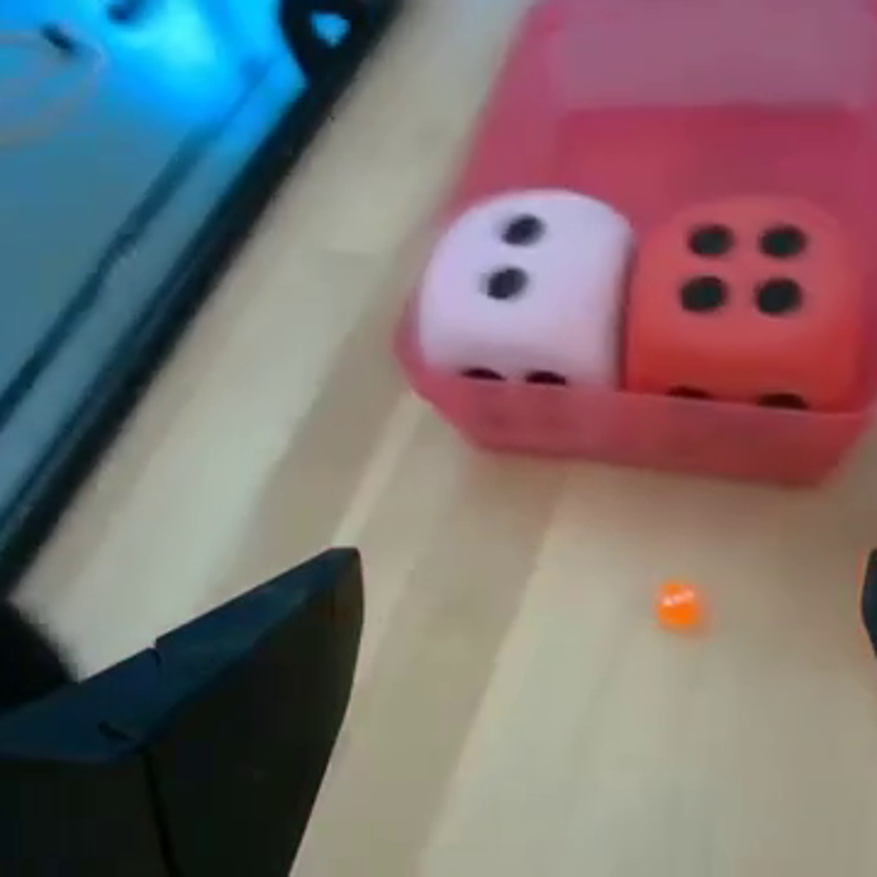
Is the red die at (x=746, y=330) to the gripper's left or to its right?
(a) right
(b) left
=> a
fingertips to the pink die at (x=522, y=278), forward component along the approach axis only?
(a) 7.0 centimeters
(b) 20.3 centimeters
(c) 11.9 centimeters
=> b
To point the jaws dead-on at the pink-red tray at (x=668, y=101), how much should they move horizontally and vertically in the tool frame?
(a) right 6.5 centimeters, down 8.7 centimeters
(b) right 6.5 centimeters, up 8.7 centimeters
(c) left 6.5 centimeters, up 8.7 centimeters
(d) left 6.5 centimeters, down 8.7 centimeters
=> b
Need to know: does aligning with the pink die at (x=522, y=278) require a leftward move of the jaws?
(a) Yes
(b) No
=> a
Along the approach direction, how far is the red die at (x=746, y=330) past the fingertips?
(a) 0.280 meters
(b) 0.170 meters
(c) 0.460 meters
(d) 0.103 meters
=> b
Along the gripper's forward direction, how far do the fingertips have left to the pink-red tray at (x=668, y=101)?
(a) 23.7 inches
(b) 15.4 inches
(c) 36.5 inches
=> b
